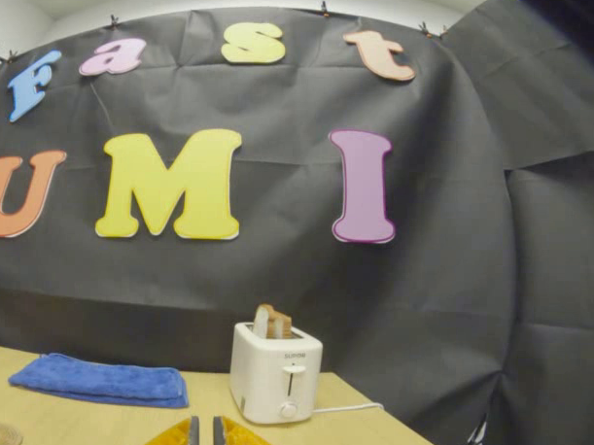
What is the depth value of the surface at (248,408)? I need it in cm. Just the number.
41.4
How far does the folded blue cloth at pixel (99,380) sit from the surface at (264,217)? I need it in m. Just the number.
0.526
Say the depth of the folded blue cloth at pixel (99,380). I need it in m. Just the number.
0.441
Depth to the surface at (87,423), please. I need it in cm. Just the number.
30.0
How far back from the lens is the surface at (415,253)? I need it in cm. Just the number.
68.2
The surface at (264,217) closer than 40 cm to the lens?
No
